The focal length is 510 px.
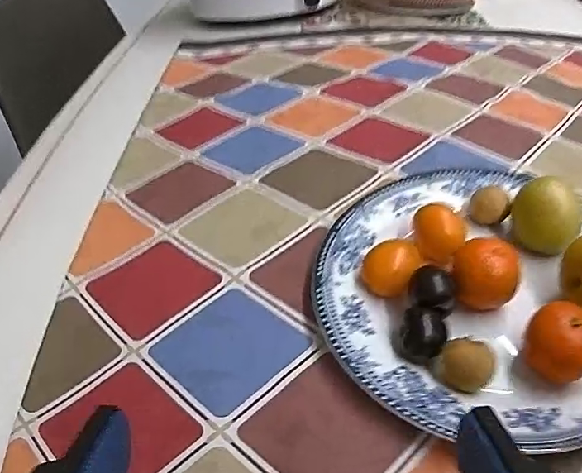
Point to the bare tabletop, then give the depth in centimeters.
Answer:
(2, 246), 36.2 centimeters

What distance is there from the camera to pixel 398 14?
73.0cm

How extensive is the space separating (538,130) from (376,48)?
259 mm

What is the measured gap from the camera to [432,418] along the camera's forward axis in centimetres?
20.9

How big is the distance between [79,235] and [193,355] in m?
0.155

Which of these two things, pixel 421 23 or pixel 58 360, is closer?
pixel 58 360

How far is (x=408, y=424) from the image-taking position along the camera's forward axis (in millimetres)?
222

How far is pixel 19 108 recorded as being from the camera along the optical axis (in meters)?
0.692

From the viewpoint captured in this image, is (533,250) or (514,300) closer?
(514,300)

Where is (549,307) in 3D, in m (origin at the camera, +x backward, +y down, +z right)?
(-0.226, 0.033, 0.127)

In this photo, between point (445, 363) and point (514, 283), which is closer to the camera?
point (445, 363)

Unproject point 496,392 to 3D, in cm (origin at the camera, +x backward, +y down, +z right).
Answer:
(-22.4, 7.4, 10.0)

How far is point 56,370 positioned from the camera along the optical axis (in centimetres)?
26.3

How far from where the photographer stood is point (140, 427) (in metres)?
0.232

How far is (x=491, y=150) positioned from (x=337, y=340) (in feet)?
0.803

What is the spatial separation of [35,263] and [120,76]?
0.363m

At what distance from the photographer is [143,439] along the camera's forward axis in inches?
8.93

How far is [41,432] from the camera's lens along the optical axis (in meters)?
0.231

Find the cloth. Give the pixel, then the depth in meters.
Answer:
(217, 329), 0.278 meters
